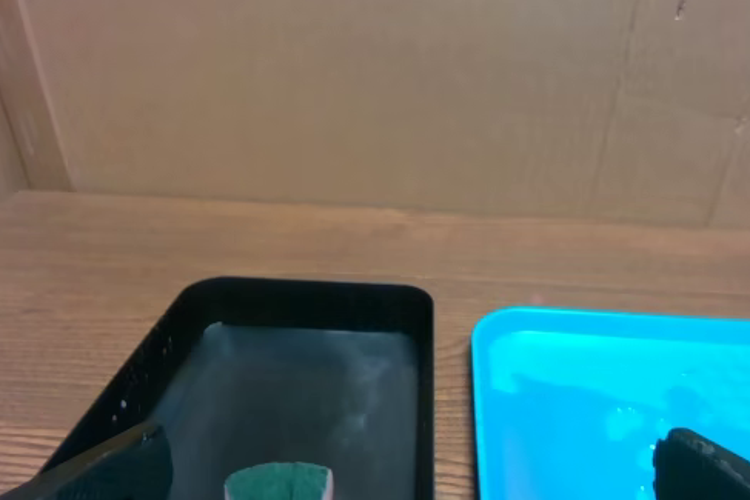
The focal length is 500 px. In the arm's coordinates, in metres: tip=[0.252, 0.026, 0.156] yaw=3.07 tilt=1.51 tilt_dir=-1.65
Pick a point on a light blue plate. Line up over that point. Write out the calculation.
Light blue plate: at (592, 379)
Going straight down, the gripper lands: below the image
Error right in the image ≈ 0.135 m
Error up in the image ≈ 0.208 m
Image right, in the arm's axes = (cos(yaw), sin(yaw)) = (cos(3.07), sin(3.07)) = (-0.997, 0.072)
Image up, in the arm's axes = (-sin(yaw), cos(yaw)) = (-0.072, -0.997)
Move = error right × image right + error up × image up = 0.135 × (-0.997, 0.072) + 0.208 × (-0.072, -0.997) = (-0.150, -0.198) m
Target = tip + move = (0.252, 0.026) + (-0.150, -0.198) = (0.102, -0.172) m
Distance to move = √((-0.150)² + (-0.198)²) = 0.248 m
Lined up before moving (within 0.02 m)? 0.248 ≥ 0.02, so no
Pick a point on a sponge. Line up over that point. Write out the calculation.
Sponge: at (277, 493)
Going straight down, the gripper lands: below the image
Error right in the image ≈ -0.058 m
Error up in the image ≈ 0.088 m
Image right, in the arm's axes = (cos(yaw), sin(yaw)) = (cos(3.07), sin(3.07)) = (-0.997, 0.072)
Image up, in the arm's axes = (-sin(yaw), cos(yaw)) = (-0.072, -0.997)
Move = error right × image right + error up × image up = -0.058 × (-0.997, 0.072) + 0.088 × (-0.072, -0.997) = (0.051, -0.092) m
Target = tip + move = (0.252, 0.026) + (0.051, -0.092) = (0.303, -0.066) m
Distance to move = √(0.051² + (-0.092)²) = 0.105 m
Lined up before moving (within 0.02 m)? 0.105 ≥ 0.02, so no
